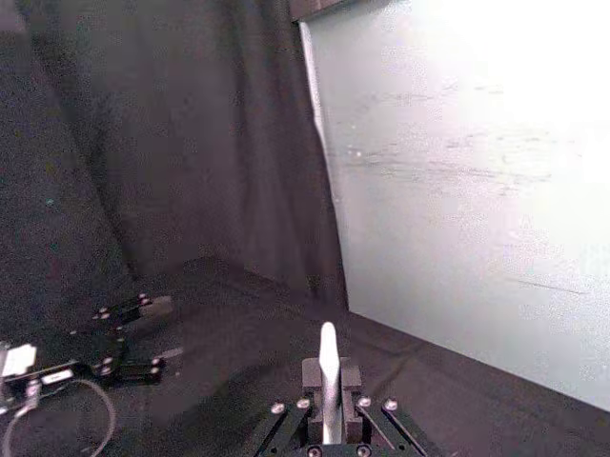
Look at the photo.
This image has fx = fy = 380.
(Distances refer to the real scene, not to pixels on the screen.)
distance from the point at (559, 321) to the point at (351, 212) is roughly 18.6 in
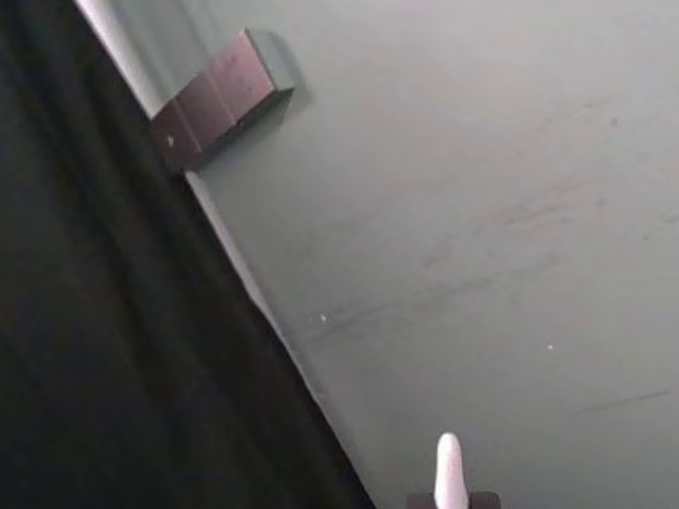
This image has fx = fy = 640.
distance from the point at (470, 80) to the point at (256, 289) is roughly 19.4 in
